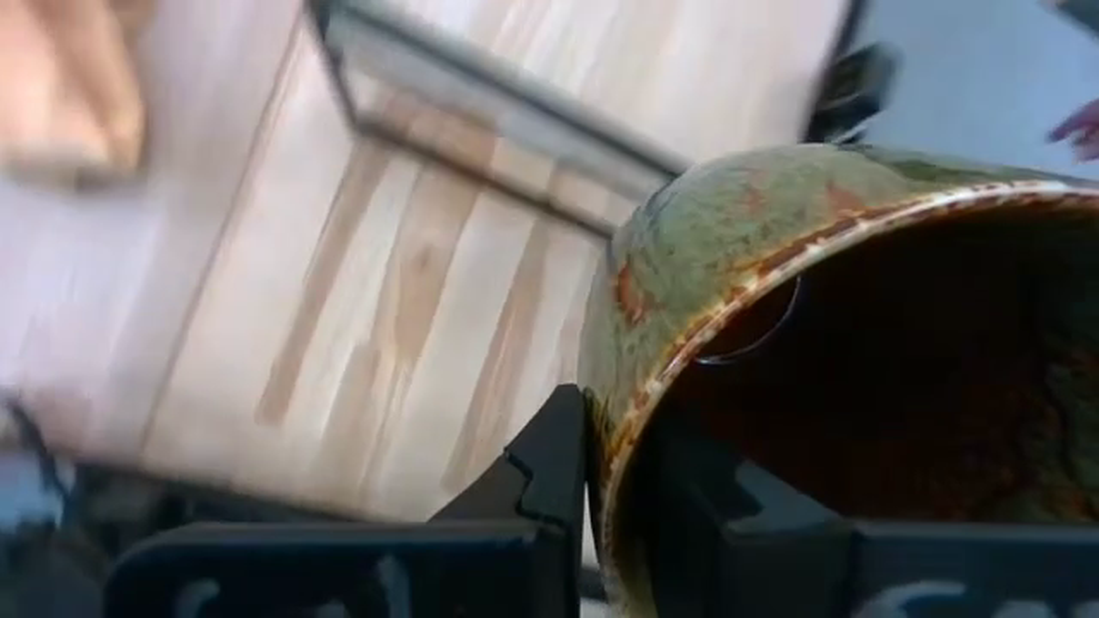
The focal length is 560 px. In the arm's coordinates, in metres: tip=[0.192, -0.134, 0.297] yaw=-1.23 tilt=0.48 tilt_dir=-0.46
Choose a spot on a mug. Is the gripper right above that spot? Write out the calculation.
Mug: pixel (845, 299)
Where the gripper would land: (423, 333)
Gap right in the picture ≈ 0.084 m
Gap up in the picture ≈ 0.022 m
Picture right, in the arm's axes = (cos(yaw), sin(yaw)) = (cos(-1.23), sin(-1.23)) = (0.334, -0.942)
Picture up, in the arm's axes = (-sin(yaw), cos(yaw)) = (0.942, 0.334)
Move = gap right × picture right + gap up × picture up = 0.084 × (0.334, -0.942) + 0.022 × (0.942, 0.334) = (0.049, -0.072) m
New position = tip + move = (0.192, -0.134) + (0.049, -0.072) = (0.241, -0.206) m
Length of the move = √(0.049² + (-0.072)²) = 0.087 m
Lined up (within 0.02 m)? 0.087 ≥ 0.02, so no
